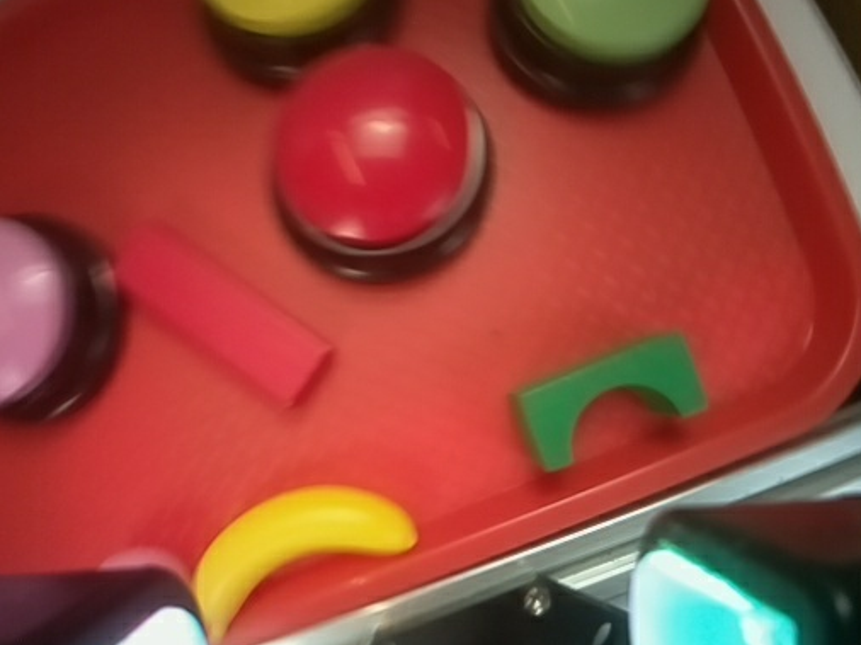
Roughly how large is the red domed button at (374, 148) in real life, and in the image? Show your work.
Physical size: about 7.6 cm
Edges: (277, 141), (486, 156)
Size in the image = sqrt((486 - 277)^2 + (156 - 141)^2) = 210 px
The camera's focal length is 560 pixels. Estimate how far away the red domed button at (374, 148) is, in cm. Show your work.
Depth = focal length * physical size / size in the image = 560 * 7.6 / 210 = 20.3 cm
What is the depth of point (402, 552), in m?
0.214
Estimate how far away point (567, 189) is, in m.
0.225
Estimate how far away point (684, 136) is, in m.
0.224
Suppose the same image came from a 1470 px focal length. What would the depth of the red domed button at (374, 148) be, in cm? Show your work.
Depth = focal length * physical size / size in the image = 1470 * 7.6 / 210 = 53.2 cm
